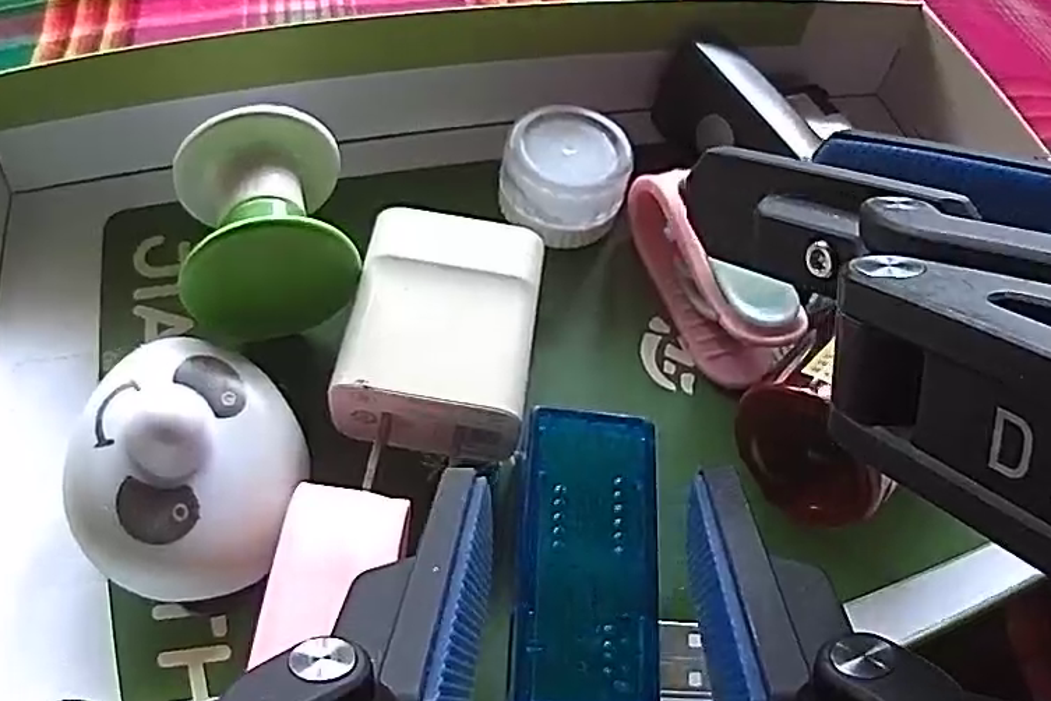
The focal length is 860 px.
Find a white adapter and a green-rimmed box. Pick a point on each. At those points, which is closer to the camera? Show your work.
White adapter: pixel (431, 366), depth ≈ 13.8 cm
Green-rimmed box: pixel (52, 239), depth ≈ 16.2 cm
Depths: 13.8 < 16.2
Closer to the camera: white adapter
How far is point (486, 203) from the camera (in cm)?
18.9
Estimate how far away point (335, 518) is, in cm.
11.7
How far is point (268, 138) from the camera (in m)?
0.152
